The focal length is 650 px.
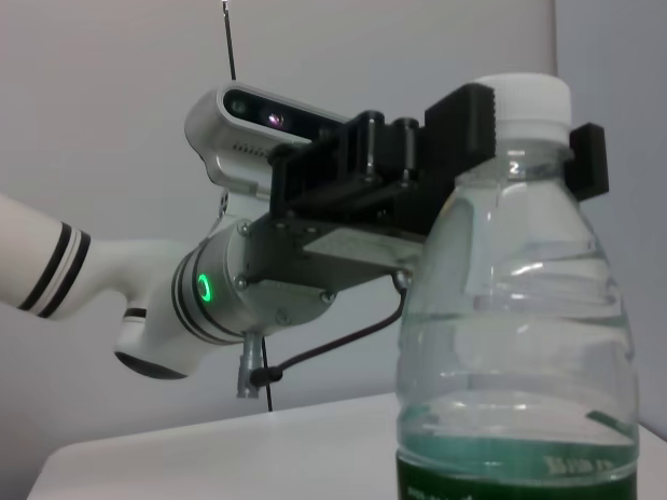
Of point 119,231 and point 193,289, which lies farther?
point 119,231

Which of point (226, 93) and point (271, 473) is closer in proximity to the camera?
point (226, 93)

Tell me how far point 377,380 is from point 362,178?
0.649 metres

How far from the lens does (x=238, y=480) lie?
612mm

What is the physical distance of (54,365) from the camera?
713 millimetres

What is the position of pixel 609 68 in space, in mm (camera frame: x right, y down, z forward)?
(274, -180, 650)

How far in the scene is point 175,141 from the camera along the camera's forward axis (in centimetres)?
68.7

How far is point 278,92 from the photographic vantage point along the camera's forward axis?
0.692 metres

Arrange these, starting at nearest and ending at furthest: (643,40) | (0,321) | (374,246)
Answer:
(374,246) < (643,40) < (0,321)

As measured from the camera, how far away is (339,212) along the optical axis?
0.602ft

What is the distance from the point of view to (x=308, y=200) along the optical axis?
17.5 centimetres

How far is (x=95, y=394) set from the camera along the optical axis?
726 mm

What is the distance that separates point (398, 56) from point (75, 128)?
0.344 m

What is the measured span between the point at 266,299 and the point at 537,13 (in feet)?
1.982

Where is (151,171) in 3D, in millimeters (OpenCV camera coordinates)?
(-191, -82, 690)

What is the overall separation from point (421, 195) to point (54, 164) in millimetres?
596

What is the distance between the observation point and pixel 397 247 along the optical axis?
0.676 ft

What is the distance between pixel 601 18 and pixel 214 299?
21.83 inches

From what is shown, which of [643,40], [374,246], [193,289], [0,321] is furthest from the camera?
[0,321]

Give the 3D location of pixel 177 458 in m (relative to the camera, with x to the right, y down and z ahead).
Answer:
(-0.157, 0.209, 0.662)

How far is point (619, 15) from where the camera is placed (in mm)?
627

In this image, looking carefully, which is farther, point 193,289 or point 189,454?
point 189,454

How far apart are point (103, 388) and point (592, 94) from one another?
2.004 ft
